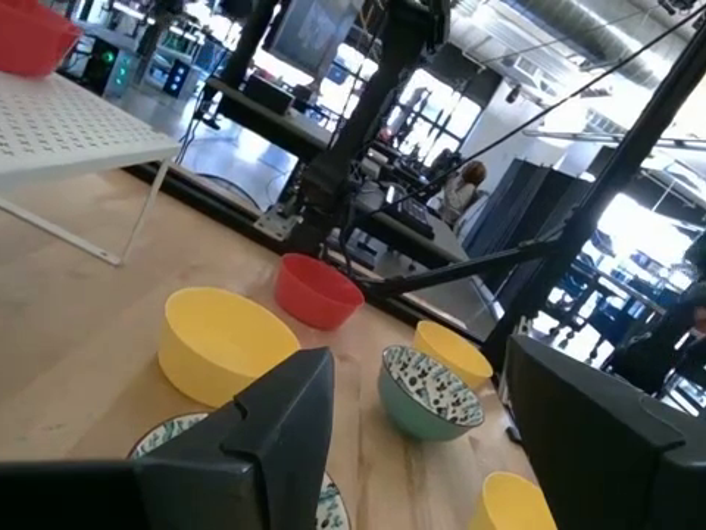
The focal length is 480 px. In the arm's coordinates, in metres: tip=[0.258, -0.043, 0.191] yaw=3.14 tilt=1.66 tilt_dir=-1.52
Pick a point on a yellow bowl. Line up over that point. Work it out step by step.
Yellow bowl: pixel (228, 339)
Where the gripper would land: below the image
Error right in the image ≈ -0.057 m
Error up in the image ≈ 0.293 m
Image right, in the arm's axes = (cos(yaw), sin(yaw)) = (cos(3.14), sin(3.14)) = (-1.000, 0.002)
Image up, in the arm's axes = (-sin(yaw), cos(yaw)) = (-0.002, -1.000)
Move = error right × image right + error up × image up = -0.057 × (-1.000, 0.002) + 0.293 × (-0.002, -1.000) = (0.056, -0.293) m
Goal = tip + move = (0.258, -0.043) + (0.056, -0.293) = (0.314, -0.336) m
Length of the move = √(0.056² + (-0.293)²) = 0.298 m
Lined up already (within 0.02 m)? 0.298 ≥ 0.02, so no
